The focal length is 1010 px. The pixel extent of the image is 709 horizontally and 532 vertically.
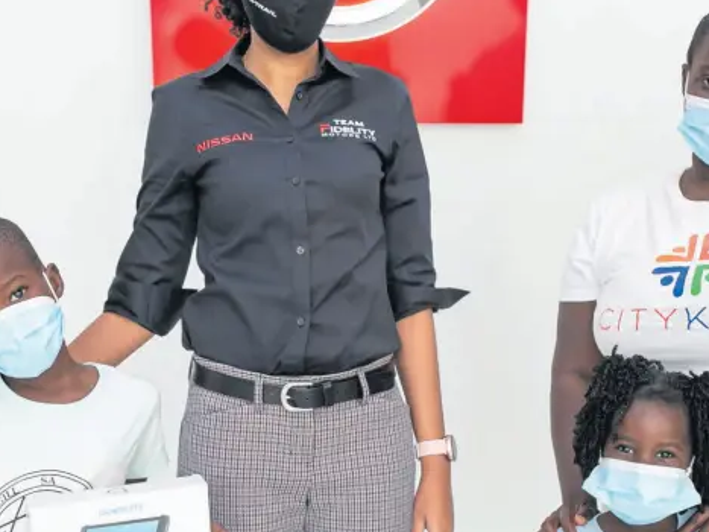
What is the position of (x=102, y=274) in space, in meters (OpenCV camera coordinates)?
(-0.63, 0.02, 2.52)

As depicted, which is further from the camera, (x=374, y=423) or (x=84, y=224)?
(x=84, y=224)

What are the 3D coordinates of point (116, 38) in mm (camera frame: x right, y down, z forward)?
(-578, -550, 2444)

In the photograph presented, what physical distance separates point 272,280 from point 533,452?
1.36 meters

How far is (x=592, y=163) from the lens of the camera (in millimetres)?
2547

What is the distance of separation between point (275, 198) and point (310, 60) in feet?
0.86

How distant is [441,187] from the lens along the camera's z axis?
254 centimetres

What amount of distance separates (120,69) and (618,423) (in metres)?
1.55

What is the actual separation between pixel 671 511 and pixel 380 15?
4.70 ft

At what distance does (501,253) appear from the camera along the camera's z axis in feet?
8.45

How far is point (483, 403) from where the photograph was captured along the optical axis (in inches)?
104

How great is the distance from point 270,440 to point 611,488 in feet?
1.63

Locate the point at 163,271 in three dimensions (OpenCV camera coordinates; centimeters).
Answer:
(-32, 1, 167)

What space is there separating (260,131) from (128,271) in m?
0.33

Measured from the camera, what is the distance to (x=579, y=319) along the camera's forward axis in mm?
1672

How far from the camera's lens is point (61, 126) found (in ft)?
8.10

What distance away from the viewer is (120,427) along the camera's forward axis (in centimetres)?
148

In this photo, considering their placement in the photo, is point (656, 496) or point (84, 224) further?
point (84, 224)

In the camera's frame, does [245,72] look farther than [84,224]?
No

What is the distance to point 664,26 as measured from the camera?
8.15 feet

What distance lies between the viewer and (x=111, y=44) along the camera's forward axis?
8.02 feet
